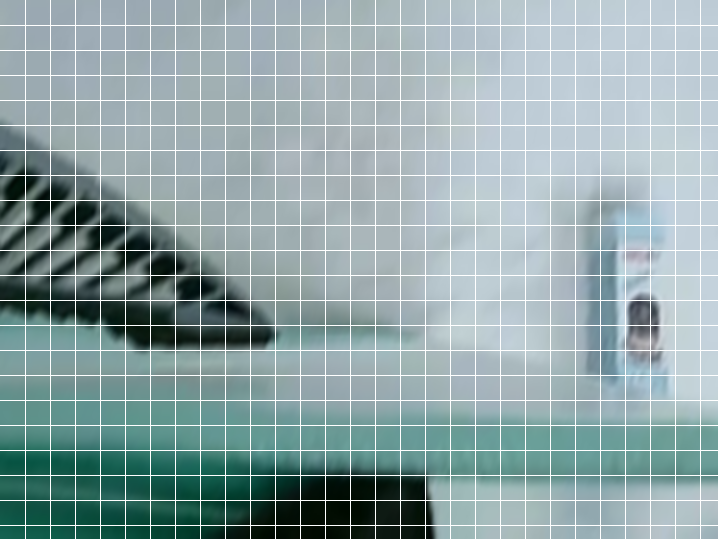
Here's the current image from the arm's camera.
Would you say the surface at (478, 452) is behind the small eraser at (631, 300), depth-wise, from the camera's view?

No

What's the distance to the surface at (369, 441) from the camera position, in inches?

Roughly 4.8 inches

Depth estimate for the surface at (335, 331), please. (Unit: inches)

Roughly 11.1 inches

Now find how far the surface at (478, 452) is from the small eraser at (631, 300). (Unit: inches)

Roughly 7.5 inches

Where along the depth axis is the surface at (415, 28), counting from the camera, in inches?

Roughly 11.2 inches

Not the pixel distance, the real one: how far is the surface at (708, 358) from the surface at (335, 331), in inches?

Roughly 3.8 inches

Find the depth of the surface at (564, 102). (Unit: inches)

Roughly 11.5 inches

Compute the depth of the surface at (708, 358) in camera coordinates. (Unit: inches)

Roughly 12.0 inches

